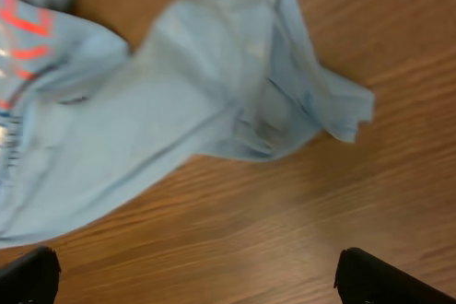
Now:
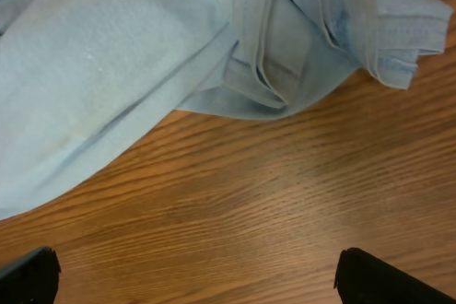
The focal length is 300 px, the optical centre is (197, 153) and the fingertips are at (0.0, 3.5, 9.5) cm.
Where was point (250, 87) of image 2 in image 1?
[249, 139]
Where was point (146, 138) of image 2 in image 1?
[170, 174]
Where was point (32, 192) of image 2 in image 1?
[71, 216]
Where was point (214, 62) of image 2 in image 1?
[226, 122]
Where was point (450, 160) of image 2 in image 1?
[391, 192]
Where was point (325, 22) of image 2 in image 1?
[298, 99]
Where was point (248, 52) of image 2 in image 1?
[249, 116]
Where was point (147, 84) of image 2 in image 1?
[178, 135]
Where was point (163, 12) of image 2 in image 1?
[194, 90]
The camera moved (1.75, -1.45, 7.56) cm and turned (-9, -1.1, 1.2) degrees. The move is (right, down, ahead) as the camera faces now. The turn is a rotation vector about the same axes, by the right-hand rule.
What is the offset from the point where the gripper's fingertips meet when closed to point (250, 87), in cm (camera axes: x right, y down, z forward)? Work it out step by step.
Same point in image 1: (249, 139)
Lens distortion: small
Without the rotation = (249, 139) rotated by (9, 1.1, -1.2) degrees = (255, 90)
Parallax in x = 255 - 250 = 5 px, too small to triangulate
Depth: about 18.4 cm
Right of the camera = (x - centre x) * depth / focal length = (250 - 197) * 18.4 / 300 = 3.3 cm
Down from the camera = (y - centre y) * depth / focal length = (87 - 153) * 18.4 / 300 = -4.0 cm
From the fingertips = (right, down, depth) - fingertips = (3.3, -4.0, 18.4) - (0.0, 3.5, 9.5) = (3.3, -7.5, 8.9) cm
Is that point where the fingertips would close? no
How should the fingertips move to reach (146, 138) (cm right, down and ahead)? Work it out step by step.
Same point in image 1: (170, 174)
Lens distortion: small
Without the rotation = (170, 174) rotated by (9, 1.1, -1.2) degrees = (176, 127)
Parallax in x = 176 - 146 = 30 px
Pixels from centre = 176 - 197 = -21 px
Depth = (focal length * move right - pixels from centre * move ahead) / parallax = (300 * 1.75 - (-21) * 7.56) / 30 = (525 - (-158.76)) / 30 = 683.76 / 30 = 22.8 cm
Right of the camera = (x - centre x) * depth / focal length = (146 - 197) * 22.8 / 300 = -3.9 cm
Down from the camera = (y - centre y) * depth / focal length = (138 - 153) * 22.8 / 300 = -1.1 cm
From the fingertips = (right, down, depth) - fingertips = (-3.9, -1.1, 22.8) - (0.0, 3.5, 9.5) = (-3.9, -4.6, 13.3) cm
Is that point where the fingertips would close? no
